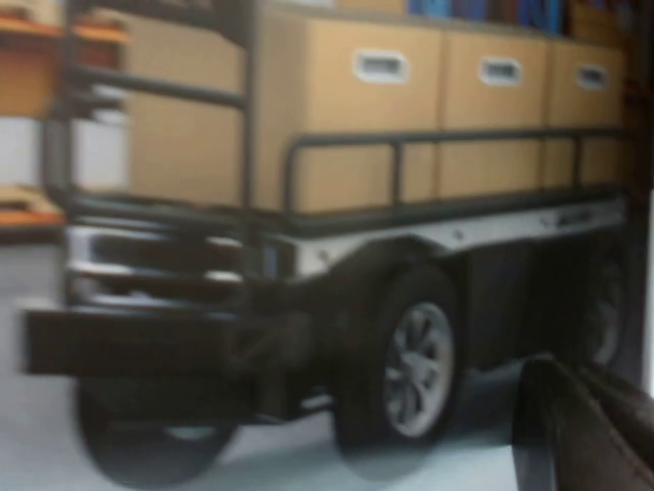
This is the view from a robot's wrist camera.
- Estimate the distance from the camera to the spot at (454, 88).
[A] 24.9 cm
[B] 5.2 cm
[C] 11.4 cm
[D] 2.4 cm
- C
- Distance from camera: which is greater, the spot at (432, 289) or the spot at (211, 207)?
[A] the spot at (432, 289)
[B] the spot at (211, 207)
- A
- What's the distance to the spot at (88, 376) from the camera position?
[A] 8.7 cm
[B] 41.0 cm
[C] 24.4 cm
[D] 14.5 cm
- A
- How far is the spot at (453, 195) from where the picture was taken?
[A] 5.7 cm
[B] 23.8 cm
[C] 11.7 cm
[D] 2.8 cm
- C
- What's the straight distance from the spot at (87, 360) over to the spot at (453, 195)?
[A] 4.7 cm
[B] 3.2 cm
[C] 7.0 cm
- C
